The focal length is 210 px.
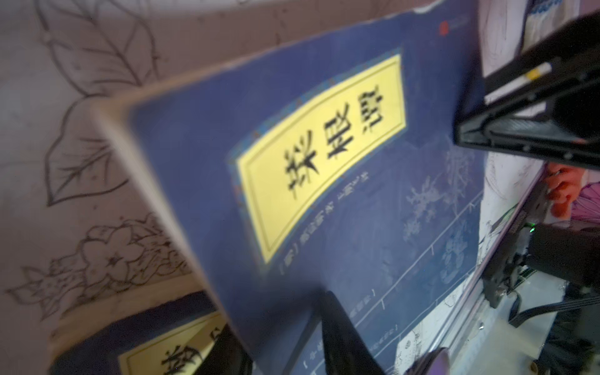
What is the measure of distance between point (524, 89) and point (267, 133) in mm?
128

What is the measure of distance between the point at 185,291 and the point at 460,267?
0.213 m

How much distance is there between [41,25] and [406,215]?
0.162 m

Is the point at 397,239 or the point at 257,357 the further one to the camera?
the point at 397,239

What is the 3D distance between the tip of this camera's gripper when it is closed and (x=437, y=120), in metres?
0.114

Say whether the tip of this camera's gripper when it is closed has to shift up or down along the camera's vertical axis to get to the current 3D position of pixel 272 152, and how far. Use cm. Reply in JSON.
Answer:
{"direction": "up", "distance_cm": 5.9}

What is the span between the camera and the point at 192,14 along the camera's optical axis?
79 millimetres

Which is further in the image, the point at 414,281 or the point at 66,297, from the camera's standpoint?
the point at 414,281

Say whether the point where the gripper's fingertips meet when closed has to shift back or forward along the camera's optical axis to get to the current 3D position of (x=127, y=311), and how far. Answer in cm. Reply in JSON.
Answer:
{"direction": "back", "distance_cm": 1.9}

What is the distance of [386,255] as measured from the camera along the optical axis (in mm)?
118

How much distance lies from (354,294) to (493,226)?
0.912ft

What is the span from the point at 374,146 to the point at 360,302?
8.2 centimetres

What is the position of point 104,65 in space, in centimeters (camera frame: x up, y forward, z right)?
(3.6, 7.0, -6.1)

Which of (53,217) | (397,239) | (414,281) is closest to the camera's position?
(53,217)

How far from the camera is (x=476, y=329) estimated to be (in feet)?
0.937

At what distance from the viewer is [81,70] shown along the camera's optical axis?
0.067 metres

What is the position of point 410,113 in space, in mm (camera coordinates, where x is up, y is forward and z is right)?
(29, 94, 55)

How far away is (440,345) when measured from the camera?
24.1 cm

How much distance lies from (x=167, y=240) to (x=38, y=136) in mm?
50

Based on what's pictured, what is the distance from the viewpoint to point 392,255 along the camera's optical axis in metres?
0.121

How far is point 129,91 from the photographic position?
2.90 inches

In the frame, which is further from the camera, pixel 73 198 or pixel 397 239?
pixel 397 239

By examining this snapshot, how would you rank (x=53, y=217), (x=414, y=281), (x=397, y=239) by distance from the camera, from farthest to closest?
1. (x=414, y=281)
2. (x=397, y=239)
3. (x=53, y=217)

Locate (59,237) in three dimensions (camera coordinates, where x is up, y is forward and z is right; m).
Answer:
(-0.017, 0.071, -0.077)

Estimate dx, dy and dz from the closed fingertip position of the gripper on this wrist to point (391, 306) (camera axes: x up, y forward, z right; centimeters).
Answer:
(-2.4, 4.2, 6.8)

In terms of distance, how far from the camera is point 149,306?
0.078 metres

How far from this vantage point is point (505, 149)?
0.376 feet
